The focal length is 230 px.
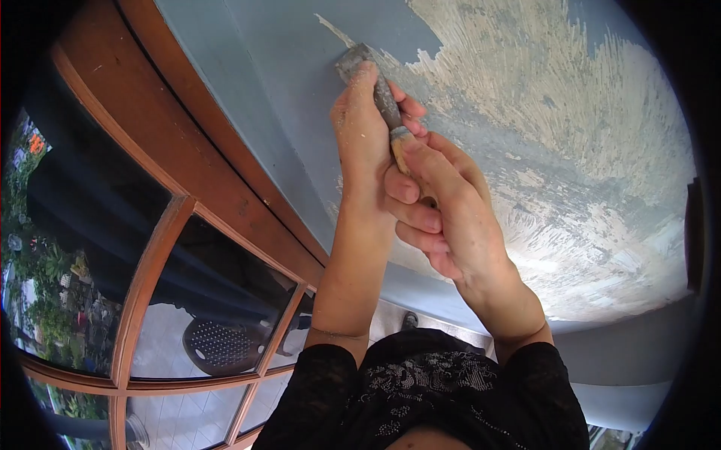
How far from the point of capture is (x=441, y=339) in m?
0.388

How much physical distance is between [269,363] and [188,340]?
856 millimetres

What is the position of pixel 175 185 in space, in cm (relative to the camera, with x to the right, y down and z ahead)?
(-18.3, -5.3, 18.5)

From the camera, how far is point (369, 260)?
21.9cm

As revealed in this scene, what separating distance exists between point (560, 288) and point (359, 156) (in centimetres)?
52.3

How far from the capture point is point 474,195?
11.8 cm

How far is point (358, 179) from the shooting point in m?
0.170

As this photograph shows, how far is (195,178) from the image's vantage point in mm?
204

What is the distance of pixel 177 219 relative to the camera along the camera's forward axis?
0.659 ft

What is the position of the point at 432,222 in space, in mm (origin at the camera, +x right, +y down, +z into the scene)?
(52, -8, 140)

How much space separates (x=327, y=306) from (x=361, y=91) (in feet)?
0.715

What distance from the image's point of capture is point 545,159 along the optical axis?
0.159 metres

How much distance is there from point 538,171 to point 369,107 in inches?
7.40

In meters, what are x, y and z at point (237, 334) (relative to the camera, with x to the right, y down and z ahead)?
(-0.705, 0.619, 1.219)

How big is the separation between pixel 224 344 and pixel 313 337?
117.9 centimetres

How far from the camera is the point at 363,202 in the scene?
7.11 inches

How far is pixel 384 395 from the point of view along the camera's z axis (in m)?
0.207
